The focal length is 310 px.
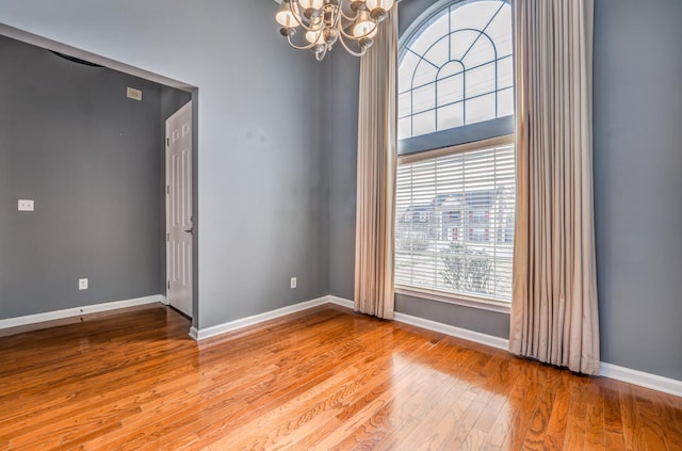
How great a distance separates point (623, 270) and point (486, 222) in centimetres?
98

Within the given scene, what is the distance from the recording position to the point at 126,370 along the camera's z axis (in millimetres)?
2289

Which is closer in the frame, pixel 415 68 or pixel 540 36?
pixel 540 36

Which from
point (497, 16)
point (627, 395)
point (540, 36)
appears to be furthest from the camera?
point (497, 16)

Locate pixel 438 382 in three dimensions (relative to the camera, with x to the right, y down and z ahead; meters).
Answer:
(0.68, 1.09, 2.14)

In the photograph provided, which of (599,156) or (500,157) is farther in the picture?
(500,157)

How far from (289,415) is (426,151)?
2622mm

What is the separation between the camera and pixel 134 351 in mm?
2619

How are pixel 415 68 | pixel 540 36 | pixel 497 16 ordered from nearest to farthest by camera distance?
pixel 540 36
pixel 497 16
pixel 415 68

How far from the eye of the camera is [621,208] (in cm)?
215

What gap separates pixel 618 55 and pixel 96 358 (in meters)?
4.54

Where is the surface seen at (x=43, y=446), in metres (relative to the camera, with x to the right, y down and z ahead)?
(-1.47, 1.09, 1.52)

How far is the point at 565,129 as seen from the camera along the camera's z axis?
2270 mm

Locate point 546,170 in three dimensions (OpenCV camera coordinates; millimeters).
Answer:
(1560, -421, 2338)

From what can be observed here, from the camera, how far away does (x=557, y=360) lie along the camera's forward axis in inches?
90.6

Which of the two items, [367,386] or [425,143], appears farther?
[425,143]

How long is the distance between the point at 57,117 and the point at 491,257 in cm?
477

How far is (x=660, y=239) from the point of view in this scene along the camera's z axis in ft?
6.67

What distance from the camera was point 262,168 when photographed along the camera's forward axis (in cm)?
337

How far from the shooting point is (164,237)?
13.5ft

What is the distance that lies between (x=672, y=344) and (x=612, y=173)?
119 centimetres

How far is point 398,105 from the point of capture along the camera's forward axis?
11.0 feet

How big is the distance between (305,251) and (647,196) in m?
3.12
